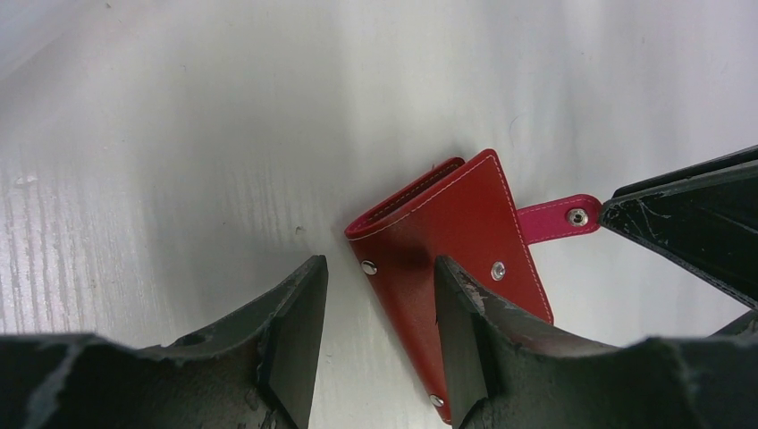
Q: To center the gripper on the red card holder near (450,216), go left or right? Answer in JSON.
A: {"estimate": "right"}
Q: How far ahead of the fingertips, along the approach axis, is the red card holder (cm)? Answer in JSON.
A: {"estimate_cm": 2.2}
